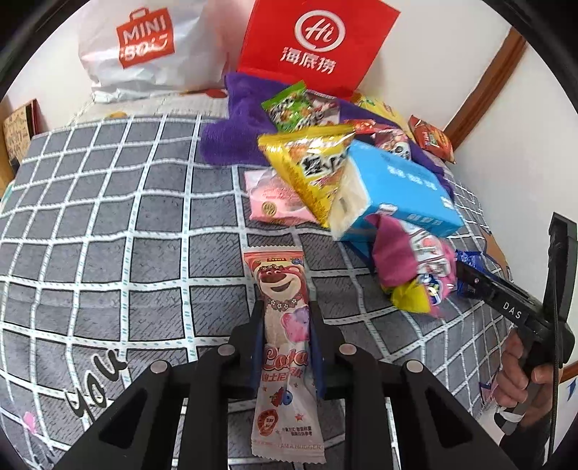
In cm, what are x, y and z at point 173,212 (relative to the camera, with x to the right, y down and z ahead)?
(-8.5, -3.0, 15.2)

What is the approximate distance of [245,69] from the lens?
0.278 metres

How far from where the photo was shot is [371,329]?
0.489ft

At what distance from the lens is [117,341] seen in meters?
0.095

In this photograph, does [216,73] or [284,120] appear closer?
[284,120]

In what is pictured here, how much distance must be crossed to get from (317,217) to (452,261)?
116 millimetres

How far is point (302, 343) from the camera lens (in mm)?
92

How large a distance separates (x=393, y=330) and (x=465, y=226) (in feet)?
0.989

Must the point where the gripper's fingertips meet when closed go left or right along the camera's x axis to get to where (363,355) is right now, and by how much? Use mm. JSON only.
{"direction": "right", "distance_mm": 28}

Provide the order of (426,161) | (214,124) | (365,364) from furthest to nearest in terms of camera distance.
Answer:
(426,161)
(214,124)
(365,364)

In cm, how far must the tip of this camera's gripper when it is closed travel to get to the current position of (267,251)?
3.7

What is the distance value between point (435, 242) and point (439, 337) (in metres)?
0.094

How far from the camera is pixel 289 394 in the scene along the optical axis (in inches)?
3.10

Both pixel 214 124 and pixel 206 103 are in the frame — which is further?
pixel 206 103

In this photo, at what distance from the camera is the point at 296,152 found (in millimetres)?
149

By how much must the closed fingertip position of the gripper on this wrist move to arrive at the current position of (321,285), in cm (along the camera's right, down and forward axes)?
(2.7, -1.0, 2.7)

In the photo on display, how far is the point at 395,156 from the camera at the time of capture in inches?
7.75

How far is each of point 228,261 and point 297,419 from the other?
0.105m

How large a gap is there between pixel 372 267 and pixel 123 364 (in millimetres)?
200

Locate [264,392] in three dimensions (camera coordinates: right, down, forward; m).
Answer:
(-0.008, 0.059, 0.080)

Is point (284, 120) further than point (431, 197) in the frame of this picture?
Yes

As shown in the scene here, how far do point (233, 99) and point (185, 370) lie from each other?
26.1 cm

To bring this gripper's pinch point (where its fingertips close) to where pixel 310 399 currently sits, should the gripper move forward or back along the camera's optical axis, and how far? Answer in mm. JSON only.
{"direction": "back", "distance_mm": 52}

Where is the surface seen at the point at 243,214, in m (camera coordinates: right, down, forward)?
(-0.032, -0.029, 0.170)

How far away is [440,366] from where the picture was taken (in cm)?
14.7

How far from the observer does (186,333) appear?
0.112 m

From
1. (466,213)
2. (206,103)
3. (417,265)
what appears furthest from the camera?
(466,213)
